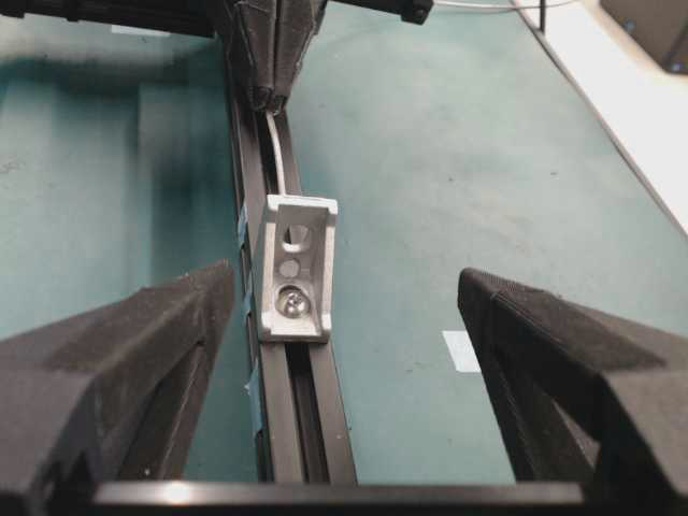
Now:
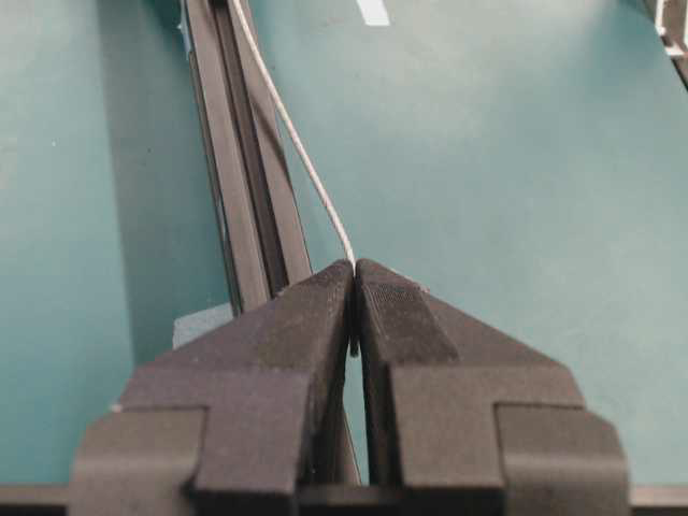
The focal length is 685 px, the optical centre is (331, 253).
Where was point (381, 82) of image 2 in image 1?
[481, 451]
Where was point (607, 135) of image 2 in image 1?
out of view
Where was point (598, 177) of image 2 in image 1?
out of view
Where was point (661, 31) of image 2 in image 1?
out of view
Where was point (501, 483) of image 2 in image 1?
moved
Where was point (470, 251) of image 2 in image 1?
out of view
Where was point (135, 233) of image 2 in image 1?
out of view
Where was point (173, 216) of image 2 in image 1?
out of view
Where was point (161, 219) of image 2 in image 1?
out of view
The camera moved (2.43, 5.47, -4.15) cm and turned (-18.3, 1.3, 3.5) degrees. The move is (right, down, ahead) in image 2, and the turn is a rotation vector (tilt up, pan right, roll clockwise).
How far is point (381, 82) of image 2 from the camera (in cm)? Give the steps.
Same point in image 1: (481, 451)
Lens distortion: small
With the camera's turn undone = (481, 451) rotated by (18.3, -1.3, -3.5) degrees = (464, 218)
Disparity in y = 218 - 82 = 136 px
Pixels from centre = 218 - 253 = -35 px
Depth = (focal length × move down - pixels from centre × move ahead) / disparity = (685 × 5.47 - (-35) × (-4.15)) / 136 = (3746.95 - 145.25) / 136 = 3601.7 / 136 = 26.5 cm
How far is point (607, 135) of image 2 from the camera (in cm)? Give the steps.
Same point in image 1: out of view, so can't triangulate
Depth ≈ 27.2 cm
